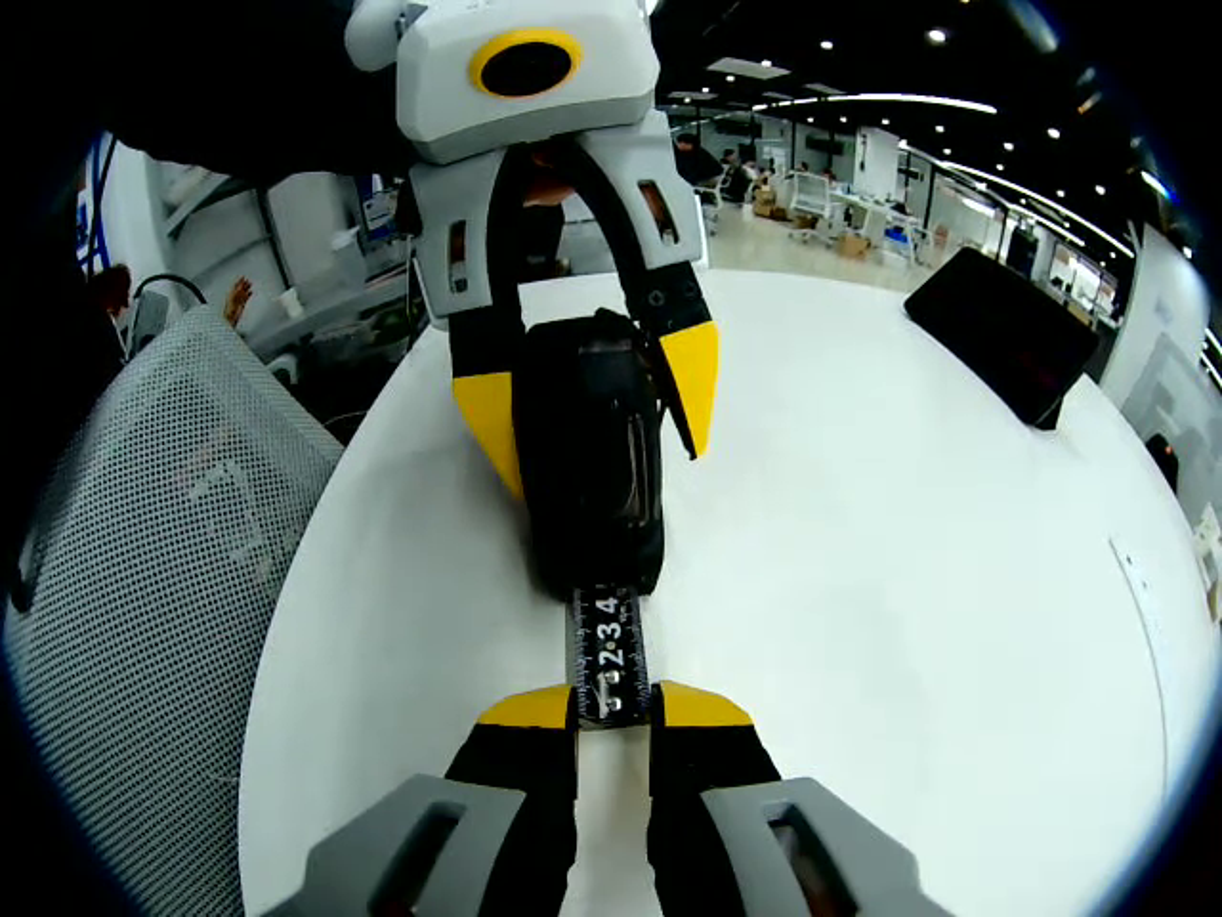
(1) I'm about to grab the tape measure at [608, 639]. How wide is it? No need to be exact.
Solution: Around 2 centimetres.
